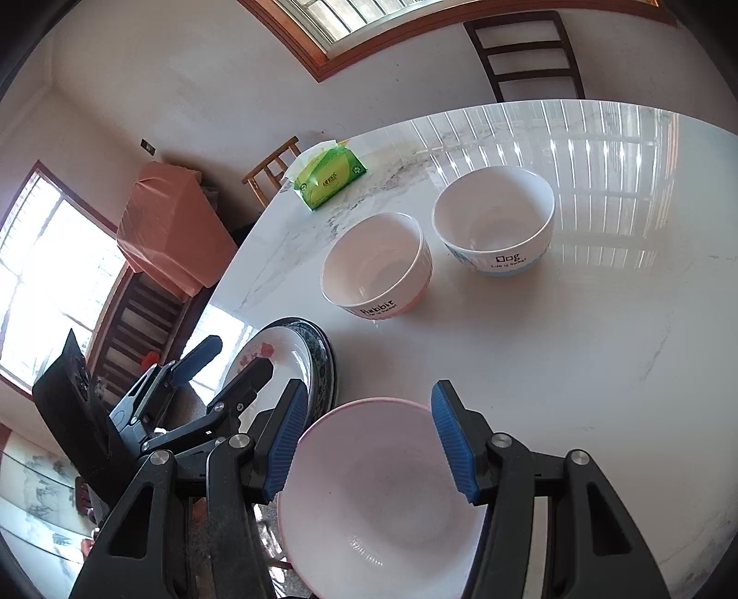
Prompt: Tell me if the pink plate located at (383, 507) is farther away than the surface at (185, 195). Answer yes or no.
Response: No

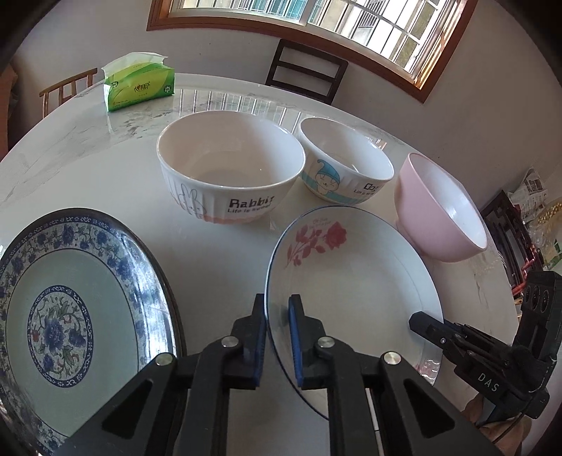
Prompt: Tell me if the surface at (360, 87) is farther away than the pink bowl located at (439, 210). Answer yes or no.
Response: Yes

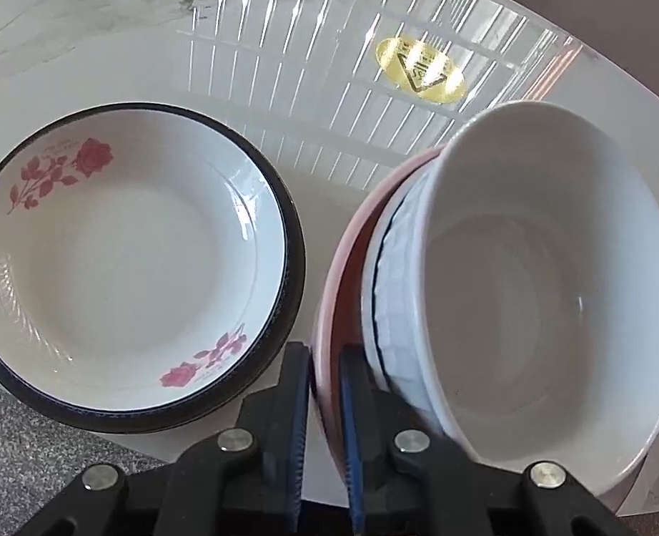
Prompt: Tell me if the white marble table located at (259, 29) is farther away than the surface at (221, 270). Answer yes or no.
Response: Yes

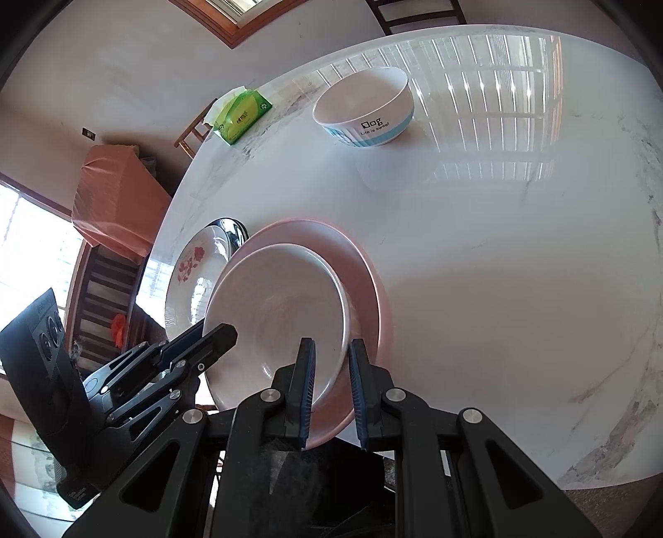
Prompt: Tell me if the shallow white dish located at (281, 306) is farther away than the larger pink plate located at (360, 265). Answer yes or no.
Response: Yes

